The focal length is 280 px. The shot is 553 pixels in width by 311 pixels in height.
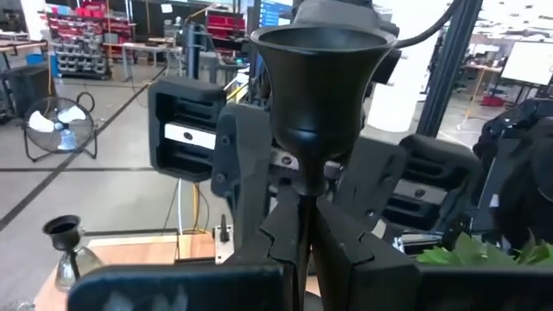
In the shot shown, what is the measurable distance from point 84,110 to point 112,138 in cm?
48.1

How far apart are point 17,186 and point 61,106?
35.95 inches

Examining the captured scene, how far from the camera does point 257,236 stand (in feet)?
0.236

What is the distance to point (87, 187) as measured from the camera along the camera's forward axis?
7.761 ft

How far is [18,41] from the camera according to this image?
3.562m

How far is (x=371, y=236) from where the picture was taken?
71mm

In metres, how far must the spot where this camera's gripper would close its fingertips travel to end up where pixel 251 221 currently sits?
0.027

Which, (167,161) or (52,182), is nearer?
(167,161)

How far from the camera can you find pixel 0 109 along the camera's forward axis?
124.29 inches

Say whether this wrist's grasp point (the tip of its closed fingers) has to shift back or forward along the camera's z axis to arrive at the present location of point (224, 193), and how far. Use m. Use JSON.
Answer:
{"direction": "forward", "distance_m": 0.059}

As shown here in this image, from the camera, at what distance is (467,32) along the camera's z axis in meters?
0.484

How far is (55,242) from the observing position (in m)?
0.286

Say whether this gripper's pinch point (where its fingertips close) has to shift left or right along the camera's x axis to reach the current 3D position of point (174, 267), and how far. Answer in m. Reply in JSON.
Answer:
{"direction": "left", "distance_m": 0.024}

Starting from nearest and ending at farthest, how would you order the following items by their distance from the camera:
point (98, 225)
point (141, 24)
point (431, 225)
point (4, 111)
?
point (431, 225), point (98, 225), point (4, 111), point (141, 24)

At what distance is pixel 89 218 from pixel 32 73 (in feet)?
7.814

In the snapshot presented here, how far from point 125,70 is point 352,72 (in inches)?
230.89

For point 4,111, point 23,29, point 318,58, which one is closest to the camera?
point 318,58

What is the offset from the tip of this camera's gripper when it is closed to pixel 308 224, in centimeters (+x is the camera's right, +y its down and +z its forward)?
(0.0, 0.4, -1.3)

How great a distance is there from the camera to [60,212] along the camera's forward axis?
2.052 metres

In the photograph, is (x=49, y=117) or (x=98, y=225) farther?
(x=49, y=117)

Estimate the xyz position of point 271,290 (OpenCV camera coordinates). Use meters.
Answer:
(-0.001, 0.017, 0.036)

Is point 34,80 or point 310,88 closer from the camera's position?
point 310,88

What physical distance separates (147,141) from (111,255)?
301.8cm

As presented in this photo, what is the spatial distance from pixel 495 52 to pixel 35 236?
5.333 m

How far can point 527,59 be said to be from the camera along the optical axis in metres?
1.902

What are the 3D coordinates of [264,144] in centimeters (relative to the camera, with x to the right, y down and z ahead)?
(-0.7, -0.7, 14.6)

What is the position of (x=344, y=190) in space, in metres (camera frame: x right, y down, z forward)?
(0.036, 0.018, 0.155)
